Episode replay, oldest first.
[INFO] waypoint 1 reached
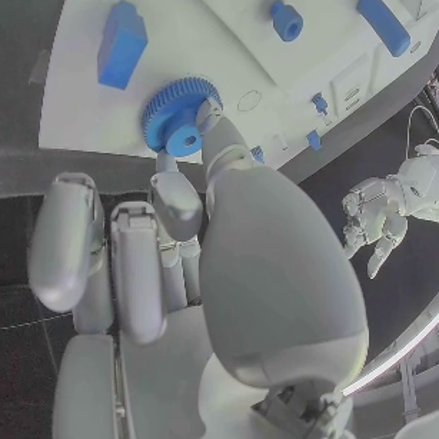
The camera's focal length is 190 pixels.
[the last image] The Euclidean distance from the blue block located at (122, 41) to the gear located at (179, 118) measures 6.5 centimeters.
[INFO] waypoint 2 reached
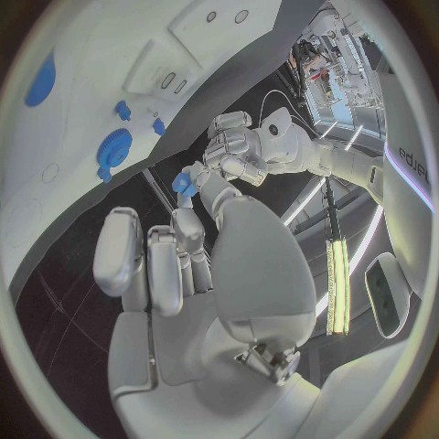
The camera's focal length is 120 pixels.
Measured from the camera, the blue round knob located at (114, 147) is 12.8 centimeters away.
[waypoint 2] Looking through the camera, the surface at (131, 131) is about 15.4 centimeters away.
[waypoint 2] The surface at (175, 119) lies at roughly 25.4 centimeters from the camera.
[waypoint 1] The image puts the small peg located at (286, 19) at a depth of 6.4 centimeters.
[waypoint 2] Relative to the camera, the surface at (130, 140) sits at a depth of 15.1 centimeters.
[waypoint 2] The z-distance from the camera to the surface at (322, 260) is 203.5 centimeters.
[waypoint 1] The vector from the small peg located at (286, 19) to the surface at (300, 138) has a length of 25.5 centimeters.
